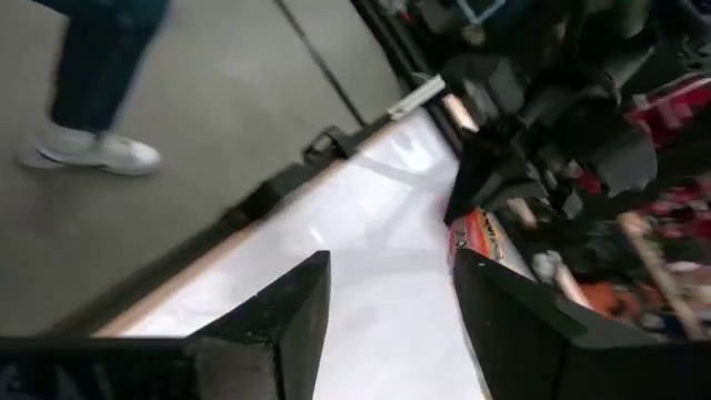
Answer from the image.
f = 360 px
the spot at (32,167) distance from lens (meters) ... 0.90
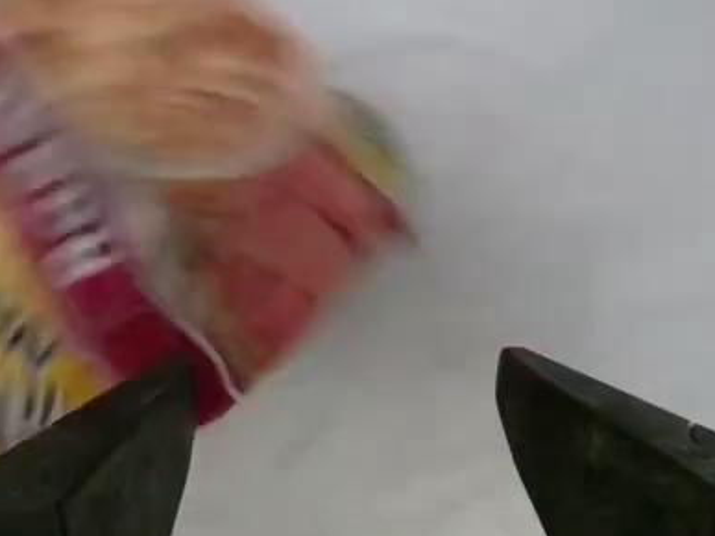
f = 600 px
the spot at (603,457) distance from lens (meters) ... 0.08
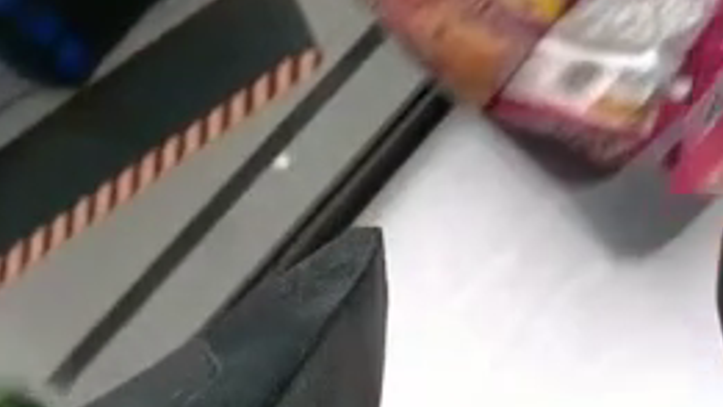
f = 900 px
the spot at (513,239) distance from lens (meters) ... 0.49
